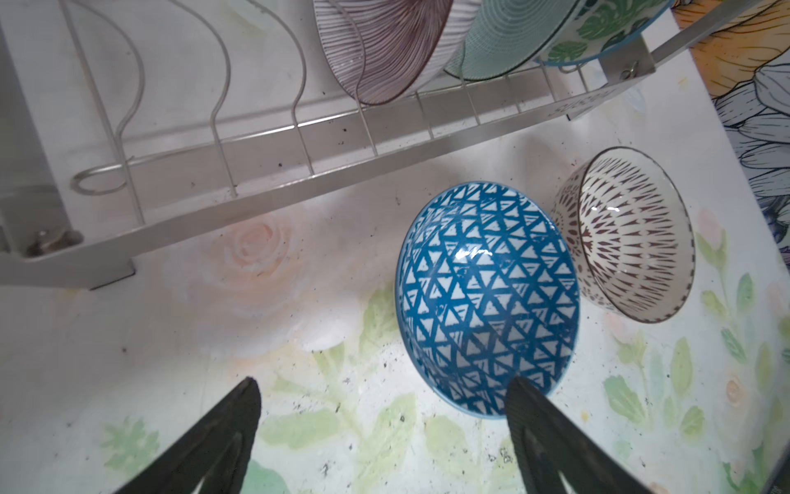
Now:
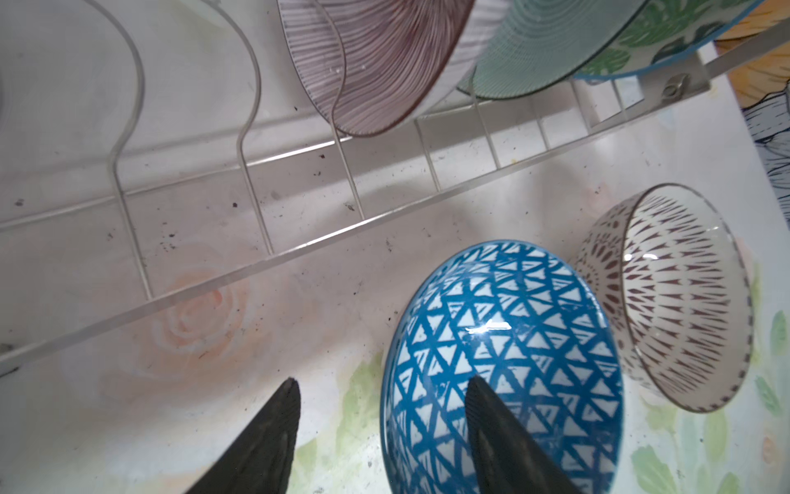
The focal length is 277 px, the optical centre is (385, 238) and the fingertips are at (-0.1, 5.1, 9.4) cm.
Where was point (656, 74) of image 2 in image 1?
[613, 62]
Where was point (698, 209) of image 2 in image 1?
[648, 169]
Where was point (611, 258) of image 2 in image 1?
[572, 201]
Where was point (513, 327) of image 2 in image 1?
[498, 263]
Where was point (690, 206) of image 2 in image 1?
[642, 167]
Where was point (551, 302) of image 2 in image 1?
[525, 237]
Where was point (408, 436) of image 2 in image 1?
[415, 335]
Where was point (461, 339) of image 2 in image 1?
[456, 272]
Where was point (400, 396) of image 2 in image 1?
[408, 307]
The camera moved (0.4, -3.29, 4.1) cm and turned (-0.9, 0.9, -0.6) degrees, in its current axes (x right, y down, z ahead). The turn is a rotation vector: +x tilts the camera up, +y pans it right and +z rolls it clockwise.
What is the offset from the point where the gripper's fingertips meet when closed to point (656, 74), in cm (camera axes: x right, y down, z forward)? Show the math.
Match in image 1: (613, 62)
Lens distortion: small
With the camera's turn undone = (613, 62) rotated by (0.9, -0.9, 0.6) degrees = (610, 61)
Parallax in x = 610 − 656 = -46 px
Pixels from centre = 610 − 385 = 225 px
Depth = (focal length × move right − pixels from centre × move ahead) / parallax = (277 × 0.4 − 225 × 4.1) / (-46) = (110.8 − 922.5) / (-46) = -811.7 / (-46) = 17.6 cm
Right of the camera ≈ 17.4 cm
Down from the camera ≈ -9.7 cm
From the fingertips = (right, down, depth) − fingertips = (17.4, -9.7, 17.6) − (-0.1, 5.1, 9.4) = (17.5, -14.8, 8.2) cm
Between the fingers? no
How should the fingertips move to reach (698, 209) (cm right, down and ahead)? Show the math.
Match in image 1: (648, 169)
Lens distortion: small
With the camera's turn undone = (648, 169) rotated by (0.9, -0.9, 0.6) degrees = (642, 168)
Parallax in x = 642 − 698 = -56 px
Pixels from centre = 642 − 385 = 257 px
Depth = (focal length × move right − pixels from centre × move ahead) / parallax = (277 × 0.4 − 257 × 4.1) / (-56) = (110.8 − 1053.7) / (-56) = -942.9 / (-56) = 16.8 cm
Right of the camera ≈ 19.1 cm
Down from the camera ≈ -1.6 cm
From the fingertips = (right, down, depth) − fingertips = (19.1, -1.6, 16.8) − (-0.1, 5.1, 9.4) = (19.2, -6.7, 7.4) cm
Between the fingers? no
